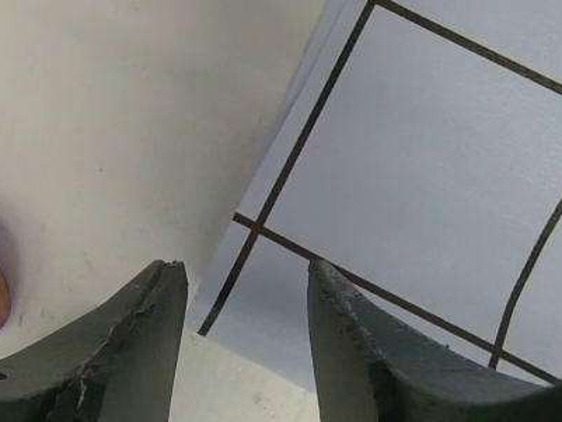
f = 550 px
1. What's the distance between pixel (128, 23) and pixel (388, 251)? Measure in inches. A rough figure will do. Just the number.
5
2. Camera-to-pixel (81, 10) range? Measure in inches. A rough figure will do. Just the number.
7
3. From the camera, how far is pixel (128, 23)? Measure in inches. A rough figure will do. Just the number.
7
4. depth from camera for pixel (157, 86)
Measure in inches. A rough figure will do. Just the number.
7
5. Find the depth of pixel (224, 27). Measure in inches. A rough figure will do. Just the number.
7
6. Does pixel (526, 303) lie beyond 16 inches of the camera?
No
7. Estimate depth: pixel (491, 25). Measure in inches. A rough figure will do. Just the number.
7
